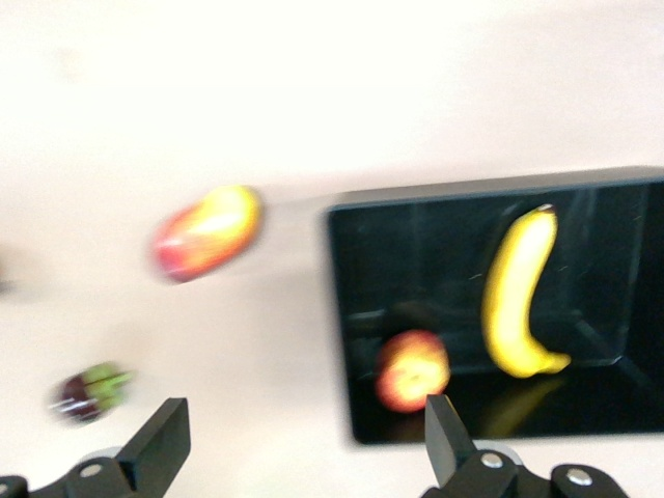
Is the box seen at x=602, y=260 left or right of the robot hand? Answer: right
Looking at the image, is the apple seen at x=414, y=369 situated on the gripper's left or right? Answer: right
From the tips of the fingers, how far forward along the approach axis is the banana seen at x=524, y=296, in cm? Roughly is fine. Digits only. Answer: 24
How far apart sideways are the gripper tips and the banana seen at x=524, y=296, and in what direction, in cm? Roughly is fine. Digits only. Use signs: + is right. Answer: 20
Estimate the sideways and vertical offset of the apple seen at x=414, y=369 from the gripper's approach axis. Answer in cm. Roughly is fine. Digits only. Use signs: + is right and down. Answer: (9, 7)
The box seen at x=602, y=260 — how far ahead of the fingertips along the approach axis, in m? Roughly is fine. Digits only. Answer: 0.25
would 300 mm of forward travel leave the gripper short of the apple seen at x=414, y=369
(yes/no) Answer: No.
